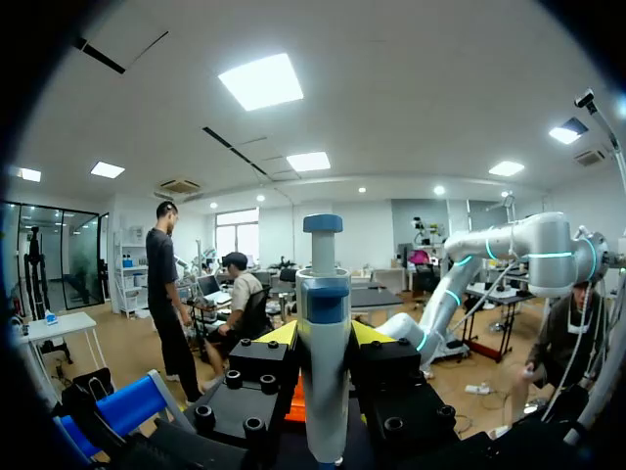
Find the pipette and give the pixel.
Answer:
(323,324)

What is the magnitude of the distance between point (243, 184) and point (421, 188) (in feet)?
12.738

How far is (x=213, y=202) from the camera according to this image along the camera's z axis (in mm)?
4561

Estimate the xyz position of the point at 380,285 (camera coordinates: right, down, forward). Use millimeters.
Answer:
(718, 511, 2546)

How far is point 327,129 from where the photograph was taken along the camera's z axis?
222.3cm

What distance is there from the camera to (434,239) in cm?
223.4

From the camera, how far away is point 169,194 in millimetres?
3609

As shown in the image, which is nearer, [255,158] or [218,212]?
[255,158]

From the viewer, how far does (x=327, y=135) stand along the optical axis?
7.742 ft

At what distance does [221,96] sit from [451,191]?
4.999m

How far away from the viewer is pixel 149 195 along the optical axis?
3382mm

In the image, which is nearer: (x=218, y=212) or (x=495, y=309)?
(x=495, y=309)

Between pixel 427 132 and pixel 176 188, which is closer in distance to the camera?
pixel 427 132

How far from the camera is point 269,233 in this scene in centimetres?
549.3

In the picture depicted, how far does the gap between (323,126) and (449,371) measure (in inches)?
118.36

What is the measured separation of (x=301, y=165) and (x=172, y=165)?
7.013 ft

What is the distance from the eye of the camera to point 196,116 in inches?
60.30

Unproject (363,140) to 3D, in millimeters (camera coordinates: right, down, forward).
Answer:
(534, -1399, 2498)
